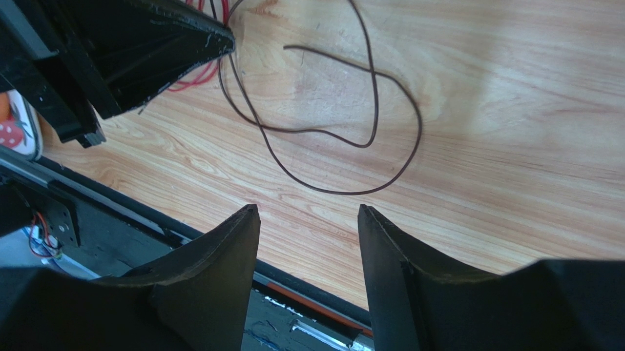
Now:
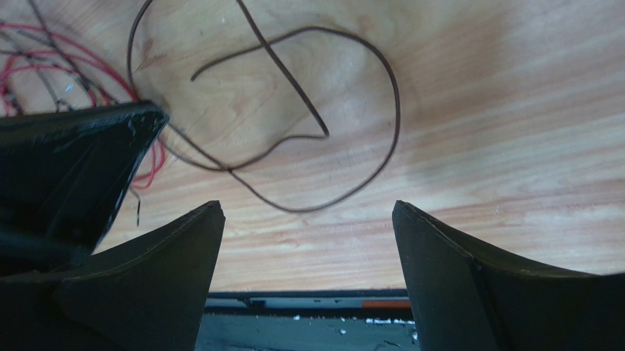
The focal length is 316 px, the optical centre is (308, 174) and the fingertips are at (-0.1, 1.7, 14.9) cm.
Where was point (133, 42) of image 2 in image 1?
out of view
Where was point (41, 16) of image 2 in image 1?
out of view
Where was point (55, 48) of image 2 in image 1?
out of view
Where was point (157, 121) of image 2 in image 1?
[226, 48]
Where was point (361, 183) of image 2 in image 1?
[345, 194]
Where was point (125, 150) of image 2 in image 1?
[192, 53]
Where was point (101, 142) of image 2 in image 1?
[184, 36]
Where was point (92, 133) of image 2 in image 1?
[182, 26]
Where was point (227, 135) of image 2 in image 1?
[275, 100]
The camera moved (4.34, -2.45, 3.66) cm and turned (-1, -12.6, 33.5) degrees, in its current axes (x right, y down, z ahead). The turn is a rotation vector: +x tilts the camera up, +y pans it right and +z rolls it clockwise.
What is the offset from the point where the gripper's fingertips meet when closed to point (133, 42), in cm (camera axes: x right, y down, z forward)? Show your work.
Same point in image 1: out of view, so can't triangulate
Estimated depth ≈ 15.9 cm
Right of the camera ≈ -8.9 cm
Down from the camera ≈ -6.8 cm
From the fingertips = (right, down, depth) - fingertips = (-8.9, -6.8, 15.9) - (-0.1, 1.7, 14.9) = (-8.8, -8.5, 1.0) cm
Between the fingers? no
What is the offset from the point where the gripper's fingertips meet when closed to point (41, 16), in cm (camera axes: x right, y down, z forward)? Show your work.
Same point in image 1: out of view, so can't triangulate
Estimated depth ≈ 16.6 cm
Right of the camera ≈ -14.2 cm
Down from the camera ≈ -8.4 cm
From the fingertips = (right, down, depth) - fingertips = (-14.2, -8.4, 16.6) - (-0.1, 1.7, 14.9) = (-14.1, -10.1, 1.7) cm
Between the fingers? no
